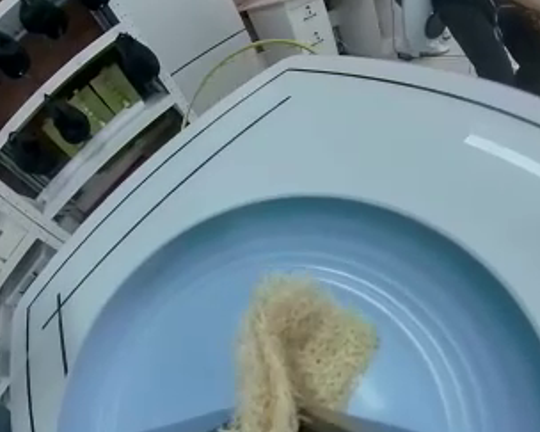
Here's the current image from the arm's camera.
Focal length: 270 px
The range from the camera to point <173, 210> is 261 millimeters.
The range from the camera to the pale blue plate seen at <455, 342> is 89 millimeters.
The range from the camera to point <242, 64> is 1562 millimeters.
